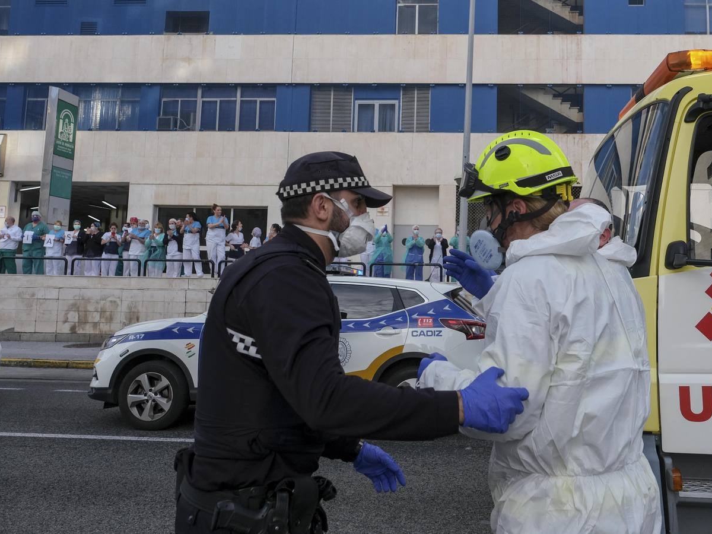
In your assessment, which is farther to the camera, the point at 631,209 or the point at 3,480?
the point at 3,480

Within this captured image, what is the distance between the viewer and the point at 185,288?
17.9 metres

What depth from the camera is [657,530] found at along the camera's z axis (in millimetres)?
1964

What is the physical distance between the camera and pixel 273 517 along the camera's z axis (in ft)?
6.03

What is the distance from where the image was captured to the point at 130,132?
2581 centimetres

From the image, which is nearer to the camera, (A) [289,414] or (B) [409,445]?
(A) [289,414]

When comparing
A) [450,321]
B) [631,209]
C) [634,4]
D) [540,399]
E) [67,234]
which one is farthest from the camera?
[634,4]

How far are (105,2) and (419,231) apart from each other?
15.7 m

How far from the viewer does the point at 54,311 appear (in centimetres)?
1811

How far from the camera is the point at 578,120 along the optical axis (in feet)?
79.4

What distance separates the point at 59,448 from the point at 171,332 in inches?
68.1

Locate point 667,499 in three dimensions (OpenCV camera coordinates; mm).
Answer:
(1443, 1080, 3000)

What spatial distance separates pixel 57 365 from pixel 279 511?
43.2 feet

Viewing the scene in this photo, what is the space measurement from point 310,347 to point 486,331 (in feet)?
2.05

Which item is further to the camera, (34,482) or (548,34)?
(548,34)

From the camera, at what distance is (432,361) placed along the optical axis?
2.10 m

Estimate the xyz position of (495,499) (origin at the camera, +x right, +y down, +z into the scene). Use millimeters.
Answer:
(461, 770, 2151)

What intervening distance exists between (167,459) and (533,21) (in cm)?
2313

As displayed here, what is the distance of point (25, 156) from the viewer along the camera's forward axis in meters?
26.3

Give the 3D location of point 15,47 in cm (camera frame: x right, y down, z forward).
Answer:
(-1389, -896, 2676)

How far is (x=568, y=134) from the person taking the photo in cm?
2393

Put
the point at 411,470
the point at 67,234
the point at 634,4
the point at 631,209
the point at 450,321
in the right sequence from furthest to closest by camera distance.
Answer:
the point at 634,4
the point at 67,234
the point at 450,321
the point at 411,470
the point at 631,209

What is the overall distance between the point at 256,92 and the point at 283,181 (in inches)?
973
